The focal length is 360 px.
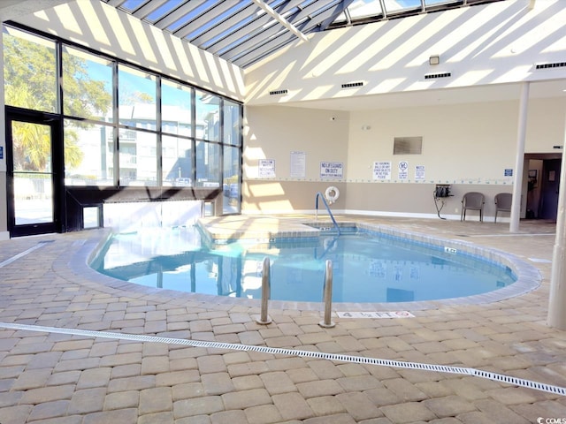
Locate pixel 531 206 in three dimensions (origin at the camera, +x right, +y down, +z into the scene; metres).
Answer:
(7.47, -0.17, 10.88)

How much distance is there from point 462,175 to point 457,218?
119cm

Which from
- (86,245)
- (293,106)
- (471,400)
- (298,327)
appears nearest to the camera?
(471,400)

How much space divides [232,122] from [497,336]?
9.03 m

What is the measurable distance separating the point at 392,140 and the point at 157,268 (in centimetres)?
785

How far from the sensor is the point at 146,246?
620cm

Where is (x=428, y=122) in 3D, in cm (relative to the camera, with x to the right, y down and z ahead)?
(404, -249, 1002)

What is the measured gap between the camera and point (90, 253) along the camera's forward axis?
4.51 metres

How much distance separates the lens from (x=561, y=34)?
23.0 feet

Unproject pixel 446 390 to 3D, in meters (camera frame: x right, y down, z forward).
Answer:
(0.75, 0.83, 1.67)

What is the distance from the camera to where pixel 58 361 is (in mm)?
1861

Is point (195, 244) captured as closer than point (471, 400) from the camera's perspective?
No

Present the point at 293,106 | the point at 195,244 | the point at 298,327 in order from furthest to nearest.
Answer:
the point at 293,106 > the point at 195,244 > the point at 298,327

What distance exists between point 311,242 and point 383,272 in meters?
1.98

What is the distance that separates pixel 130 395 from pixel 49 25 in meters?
6.04

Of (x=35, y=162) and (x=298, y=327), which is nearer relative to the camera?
(x=298, y=327)

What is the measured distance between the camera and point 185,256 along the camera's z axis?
572 centimetres

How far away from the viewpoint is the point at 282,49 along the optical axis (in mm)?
9719

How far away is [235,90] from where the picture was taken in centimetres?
986

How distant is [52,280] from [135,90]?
5.18 metres

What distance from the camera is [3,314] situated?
2480mm

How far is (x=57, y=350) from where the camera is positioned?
1984mm

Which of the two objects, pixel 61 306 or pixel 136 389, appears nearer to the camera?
pixel 136 389
